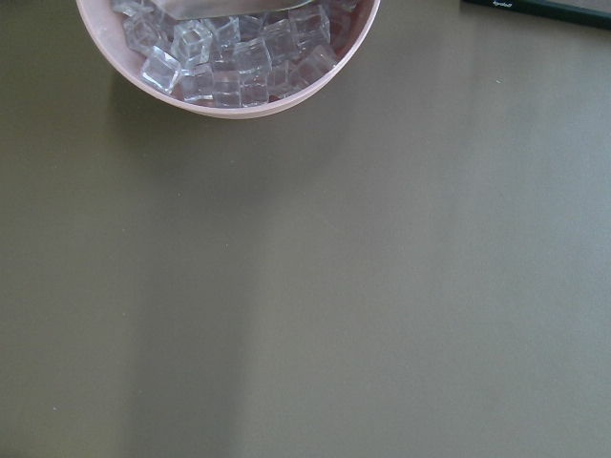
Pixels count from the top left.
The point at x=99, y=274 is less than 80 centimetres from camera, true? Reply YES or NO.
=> YES
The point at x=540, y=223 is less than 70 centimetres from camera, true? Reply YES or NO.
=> YES
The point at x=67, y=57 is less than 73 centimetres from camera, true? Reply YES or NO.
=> YES
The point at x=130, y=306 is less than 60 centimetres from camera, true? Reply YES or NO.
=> YES
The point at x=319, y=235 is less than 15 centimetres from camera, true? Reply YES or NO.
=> NO
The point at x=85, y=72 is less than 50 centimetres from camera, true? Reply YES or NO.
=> YES
